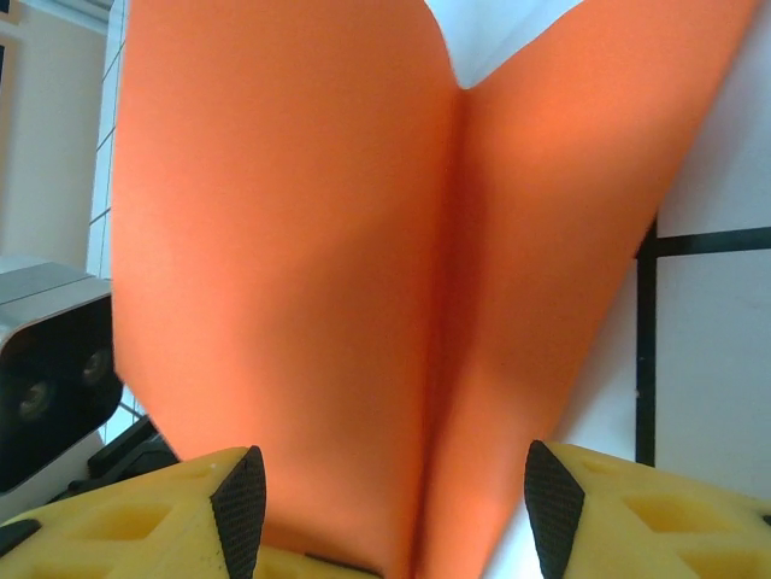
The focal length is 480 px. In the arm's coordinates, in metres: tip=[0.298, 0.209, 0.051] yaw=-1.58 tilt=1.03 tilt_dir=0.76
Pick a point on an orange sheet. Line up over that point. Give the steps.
Orange sheet: at (284, 216)
Spot straight below the gripper: (513, 452)
Error right in the picture ≈ -0.019 m
Error up in the picture ≈ 0.054 m
Picture right, in the arm's axes = (cos(yaw), sin(yaw)) = (cos(-1.58), sin(-1.58)) = (-0.009, -1.000)
Picture up, in the arm's axes = (-sin(yaw), cos(yaw)) = (1.000, -0.009)
Move = error right × picture right + error up × picture up = -0.019 × (-0.009, -1.000) + 0.054 × (1.000, -0.009) = (0.054, 0.019) m
Target = tip + move = (0.298, 0.209) + (0.054, 0.019) = (0.352, 0.228) m
Length of the move = √(0.054² + 0.019²) = 0.057 m
Lined up before moving (within 0.02 m)? 0.057 ≥ 0.02, so no
